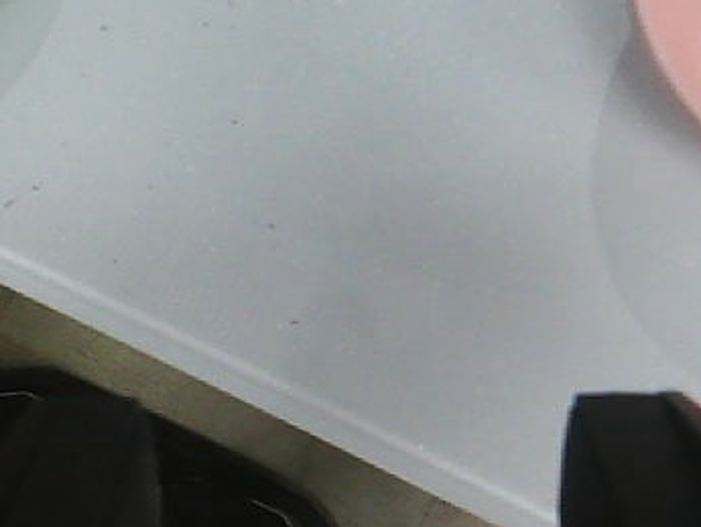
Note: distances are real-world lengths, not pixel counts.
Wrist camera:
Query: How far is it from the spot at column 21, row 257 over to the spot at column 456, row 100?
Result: 0.140 meters
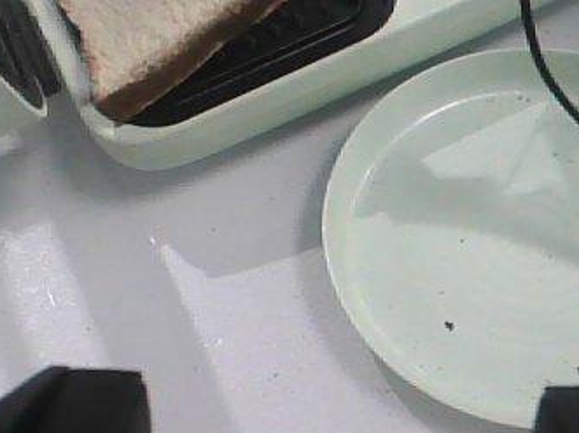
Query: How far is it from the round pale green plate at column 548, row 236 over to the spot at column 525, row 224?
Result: 0.011 meters
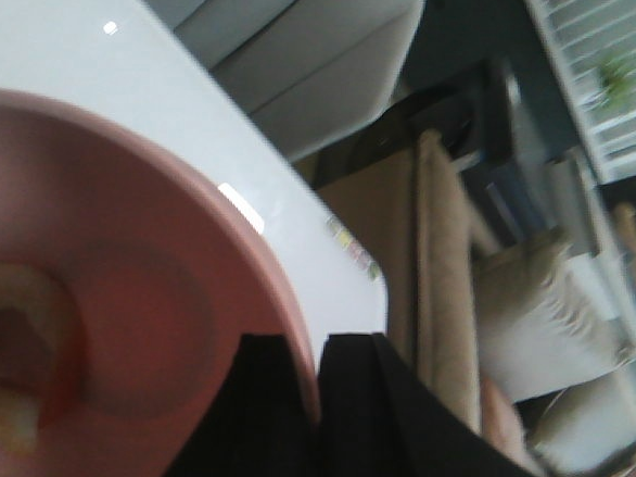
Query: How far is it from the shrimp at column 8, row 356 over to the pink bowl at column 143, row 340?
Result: 0.039 meters
